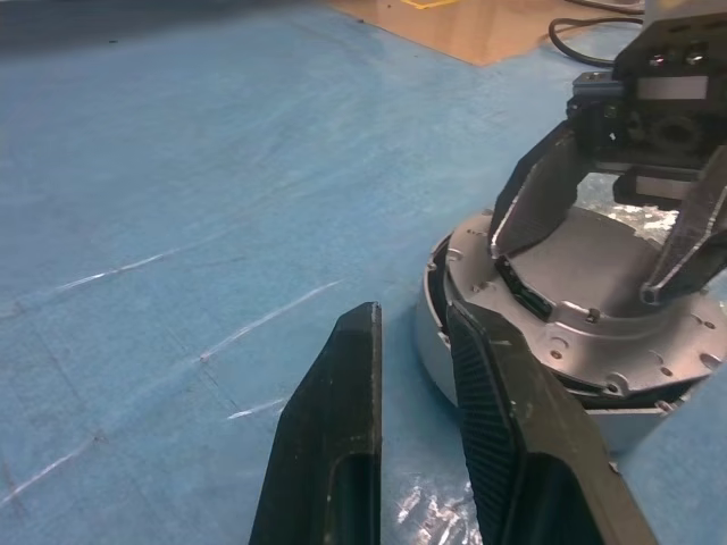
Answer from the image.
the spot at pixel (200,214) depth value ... 22.3 cm
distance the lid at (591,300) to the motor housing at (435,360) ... 5.3 cm
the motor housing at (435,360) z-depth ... 15.4 cm
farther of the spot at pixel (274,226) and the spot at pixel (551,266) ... The spot at pixel (274,226)
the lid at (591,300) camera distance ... 13.8 cm
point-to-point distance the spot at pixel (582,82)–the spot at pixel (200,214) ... 17.7 cm
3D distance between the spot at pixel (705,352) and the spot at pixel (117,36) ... 48.2 cm
